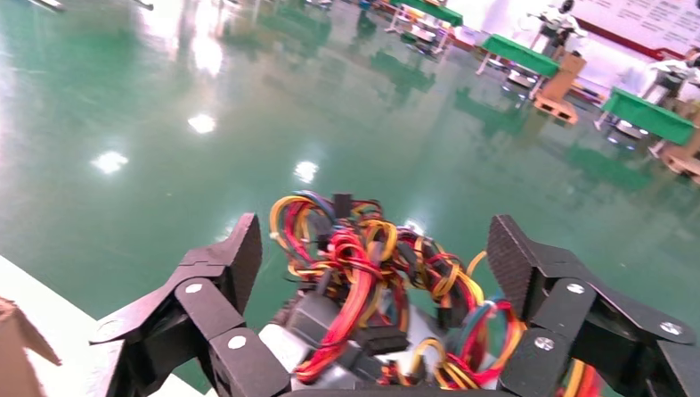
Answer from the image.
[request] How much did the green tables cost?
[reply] I can't tell what the tables cost from a photo.
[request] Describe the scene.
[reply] Two black gripper fingers frame a tangle of red, yellow, black and blue wires at the bottom of the view. Beyond them is a shiny green floor reflecting bright lights. Along the far side are several green-topped tables, with some brown boxes and robot-like equipment near them.
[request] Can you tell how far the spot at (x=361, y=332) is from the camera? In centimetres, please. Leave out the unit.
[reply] 27.8
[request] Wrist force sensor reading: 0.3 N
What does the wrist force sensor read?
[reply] The wrist force sensor reads 0.3 N.
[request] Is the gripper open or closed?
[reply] The gripper is open, with a wide gap between its two black fingers.
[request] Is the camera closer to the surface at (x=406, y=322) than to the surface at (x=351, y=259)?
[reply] no
